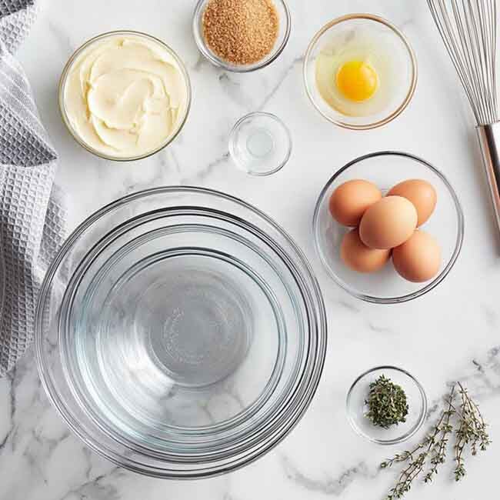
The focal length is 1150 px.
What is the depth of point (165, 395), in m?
1.128
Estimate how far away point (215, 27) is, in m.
1.178
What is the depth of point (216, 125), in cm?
119.0
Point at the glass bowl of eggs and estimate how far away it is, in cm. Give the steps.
Location: (388, 227)
Endpoints: (382, 302), (393, 151)
Apparent size = sqrt((393 - 382)^2 + (302 - 151)^2) = 151 px
True size ≈ 15.4 cm
Depth = focal length * true size / apparent size = 1150 * 15.4 / 151 = 117.3 cm
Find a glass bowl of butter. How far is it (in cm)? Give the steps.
Location: (125, 95)
Endpoints: (60, 108), (189, 83)
Apparent size = sqrt((189 - 60)^2 + (108 - 83)^2) = 131 px
True size ≈ 13.3 cm
Depth = focal length * true size / apparent size = 1150 * 13.3 / 131 = 116.8 cm
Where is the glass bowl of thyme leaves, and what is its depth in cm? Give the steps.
Location: (386, 405)
Endpoints: (346, 402), (426, 408)
Apparent size = sqrt((426 - 346)^2 + (408 - 402)^2) = 80 px
True size ≈ 8.3 cm
Depth = focal length * true size / apparent size = 1150 * 8.3 / 80 = 119.3 cm
